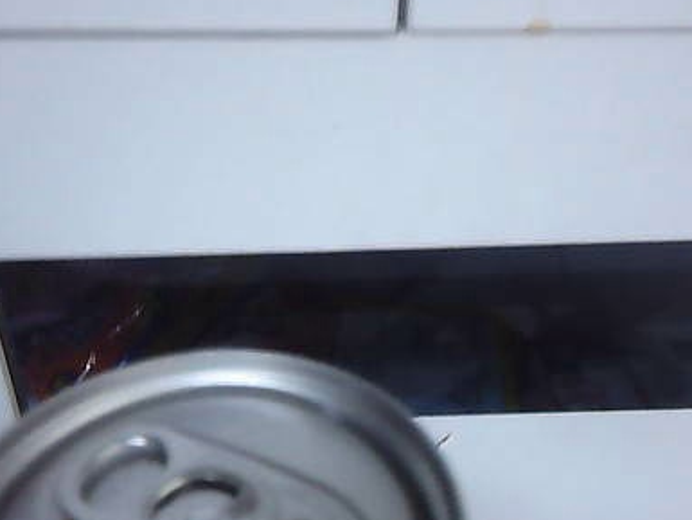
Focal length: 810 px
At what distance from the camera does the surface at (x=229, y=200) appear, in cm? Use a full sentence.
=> The surface at (x=229, y=200) lies at roughly 25.4 centimetres from the camera.
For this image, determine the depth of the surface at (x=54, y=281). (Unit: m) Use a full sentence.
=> From where the picture was taken, the surface at (x=54, y=281) is about 0.264 metres away.
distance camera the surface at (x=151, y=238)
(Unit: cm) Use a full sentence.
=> The range from the camera to the surface at (x=151, y=238) is 25.8 centimetres.
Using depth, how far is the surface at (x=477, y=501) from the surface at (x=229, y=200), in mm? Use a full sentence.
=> A string stretched from the surface at (x=477, y=501) to the surface at (x=229, y=200) would measure 116 millimetres.
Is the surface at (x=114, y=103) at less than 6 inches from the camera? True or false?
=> False.
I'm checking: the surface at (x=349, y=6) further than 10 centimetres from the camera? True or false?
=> True.
